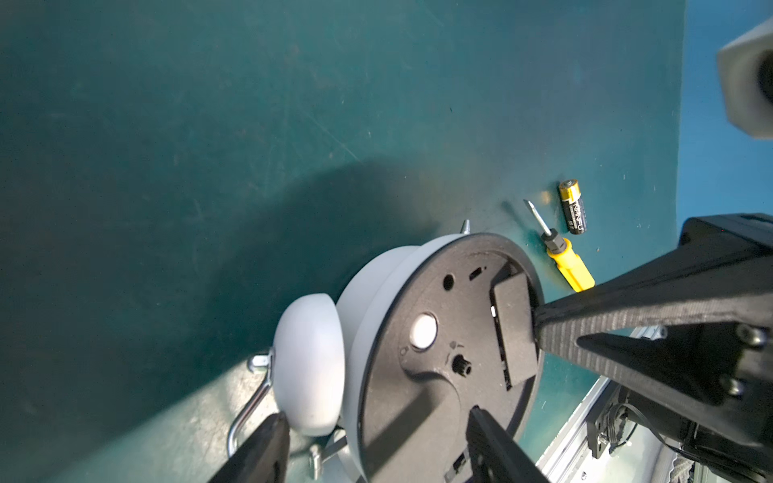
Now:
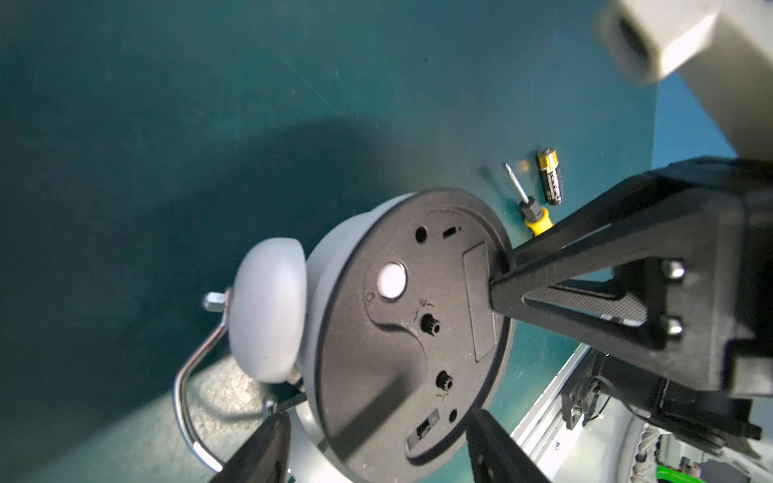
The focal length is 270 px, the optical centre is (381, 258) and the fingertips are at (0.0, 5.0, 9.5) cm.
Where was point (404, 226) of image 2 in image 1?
[433, 279]
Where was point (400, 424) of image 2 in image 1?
[436, 462]
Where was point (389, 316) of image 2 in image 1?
[422, 365]
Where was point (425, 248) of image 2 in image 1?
[452, 294]
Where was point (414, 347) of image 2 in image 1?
[447, 390]
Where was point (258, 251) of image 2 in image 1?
[295, 312]
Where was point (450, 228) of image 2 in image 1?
[475, 269]
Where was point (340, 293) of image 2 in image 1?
[377, 356]
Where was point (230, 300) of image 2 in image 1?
[273, 361]
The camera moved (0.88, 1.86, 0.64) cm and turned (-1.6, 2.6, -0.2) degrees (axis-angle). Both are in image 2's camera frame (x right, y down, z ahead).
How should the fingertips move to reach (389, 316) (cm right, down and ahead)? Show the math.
Same point in image 1: (422, 365)
Lens distortion: small, but non-square pixels can throw off triangulation
Estimated depth ≈ 10.1 cm
Right of the camera ≈ 0.3 cm
Down from the camera ≈ 2.0 cm
From the fingertips = (right, down, depth) - fingertips = (0.3, 2.0, 10.1) - (0.0, 5.0, 9.5) = (0.3, -3.0, 0.6) cm
Between the fingers? no
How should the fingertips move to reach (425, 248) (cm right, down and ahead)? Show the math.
Same point in image 1: (452, 294)
Lens distortion: small, but non-square pixels can throw off triangulation
Estimated depth ≈ 10.8 cm
Right of the camera = (x - centre x) · depth / focal length = (425 - 381) · 10.8 / 270 = 1.8 cm
Down from the camera = (y - centre y) · depth / focal length = (248 - 258) · 10.8 / 270 = -0.4 cm
From the fingertips = (right, down, depth) - fingertips = (1.8, -0.4, 10.8) - (0.0, 5.0, 9.5) = (1.8, -5.4, 1.3) cm
Between the fingers? no
